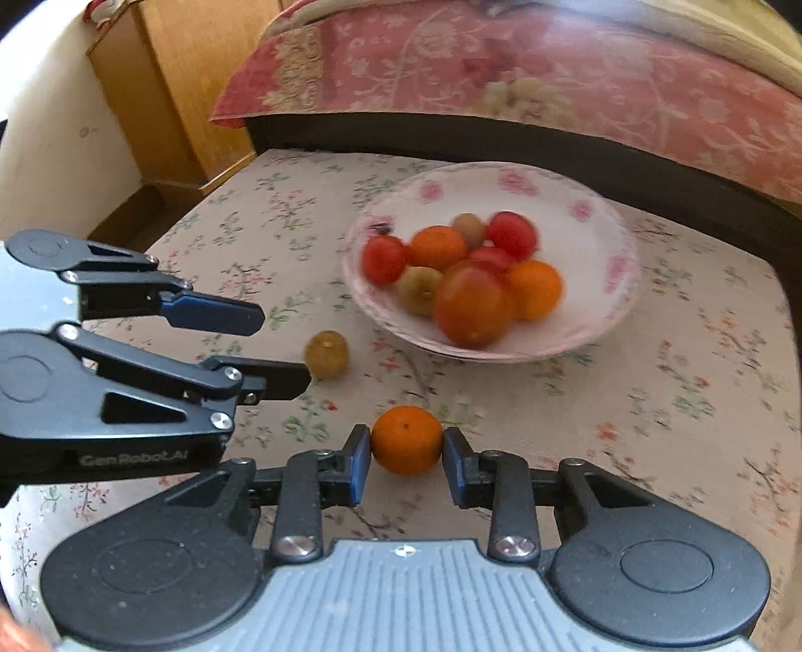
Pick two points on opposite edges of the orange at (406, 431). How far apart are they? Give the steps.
Real size ≈ 2.7 cm
Opposite edges: (406, 405), (406, 475)
Size in the image = 475 - 405 = 70 px
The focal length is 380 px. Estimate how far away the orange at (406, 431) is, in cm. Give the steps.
Depth = focal length · real size / size in the image = 380 · 2.7 / 70 = 14.7 cm
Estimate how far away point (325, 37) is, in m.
0.289
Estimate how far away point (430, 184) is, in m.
0.263
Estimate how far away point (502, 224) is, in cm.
21.2
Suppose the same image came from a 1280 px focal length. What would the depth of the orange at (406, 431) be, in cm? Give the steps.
Depth = focal length · real size / size in the image = 1280 · 2.7 / 70 = 49.4 cm
